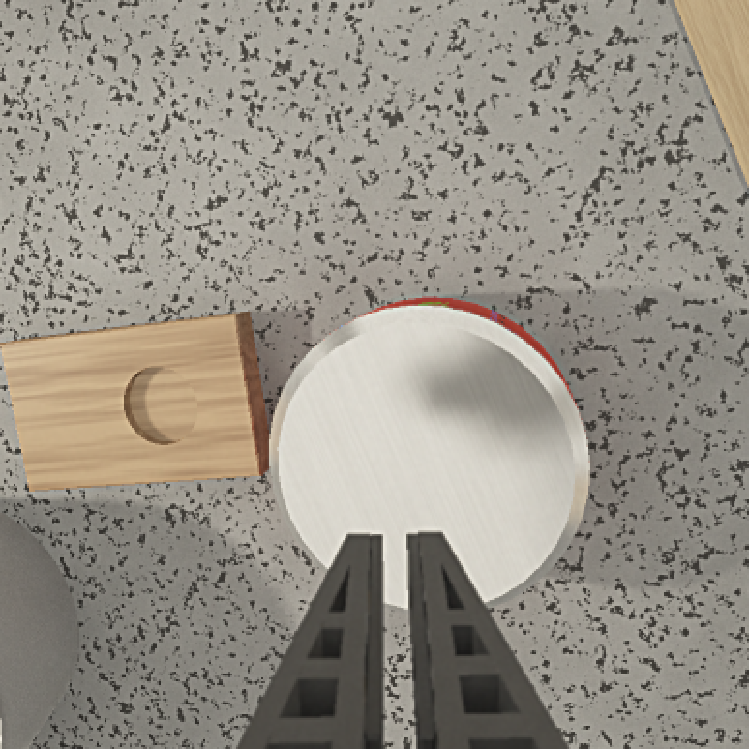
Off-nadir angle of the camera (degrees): 16
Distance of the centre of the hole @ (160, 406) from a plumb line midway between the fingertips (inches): 3.5
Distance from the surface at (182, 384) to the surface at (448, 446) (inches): 3.6
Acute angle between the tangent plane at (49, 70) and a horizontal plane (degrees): 0
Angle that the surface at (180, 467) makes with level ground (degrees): 0
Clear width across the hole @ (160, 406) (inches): 1.0
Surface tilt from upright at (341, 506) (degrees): 90
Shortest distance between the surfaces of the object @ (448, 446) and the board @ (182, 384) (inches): 0.5
